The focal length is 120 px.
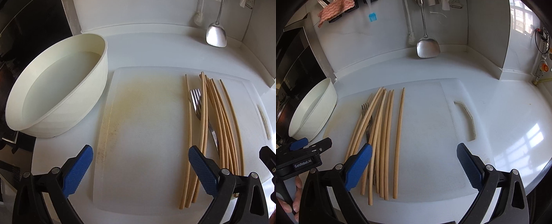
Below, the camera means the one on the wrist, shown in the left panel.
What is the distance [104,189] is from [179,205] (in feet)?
0.348

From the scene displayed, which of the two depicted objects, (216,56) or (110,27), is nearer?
(216,56)

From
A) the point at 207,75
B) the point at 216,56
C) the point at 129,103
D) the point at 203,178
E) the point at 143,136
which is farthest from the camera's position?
the point at 216,56

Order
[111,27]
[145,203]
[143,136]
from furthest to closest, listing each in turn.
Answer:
[111,27] > [143,136] > [145,203]

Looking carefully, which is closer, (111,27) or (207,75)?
(207,75)

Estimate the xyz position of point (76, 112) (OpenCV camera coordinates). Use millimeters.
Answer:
(-94, 1, 165)

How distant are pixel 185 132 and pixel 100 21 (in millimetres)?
474

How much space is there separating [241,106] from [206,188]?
0.729 ft

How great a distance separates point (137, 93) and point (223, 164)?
0.187 metres

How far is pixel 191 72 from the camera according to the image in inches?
9.35

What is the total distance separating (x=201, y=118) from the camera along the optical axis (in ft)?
0.544

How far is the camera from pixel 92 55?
272 mm

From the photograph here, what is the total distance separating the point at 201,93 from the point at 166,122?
0.268 ft

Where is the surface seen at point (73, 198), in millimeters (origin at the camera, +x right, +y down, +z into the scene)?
(-104, 137, 130)

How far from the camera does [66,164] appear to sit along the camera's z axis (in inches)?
2.86

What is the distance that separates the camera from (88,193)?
136mm

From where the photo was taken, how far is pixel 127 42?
33.9 cm

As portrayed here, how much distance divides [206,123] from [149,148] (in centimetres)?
9.4

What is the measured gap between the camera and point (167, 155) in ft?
0.505

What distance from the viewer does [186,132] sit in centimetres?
16.9

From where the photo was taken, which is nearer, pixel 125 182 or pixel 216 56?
pixel 125 182

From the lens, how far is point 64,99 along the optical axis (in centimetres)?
13.0

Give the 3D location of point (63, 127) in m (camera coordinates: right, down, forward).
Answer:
(-0.120, 0.024, 0.164)
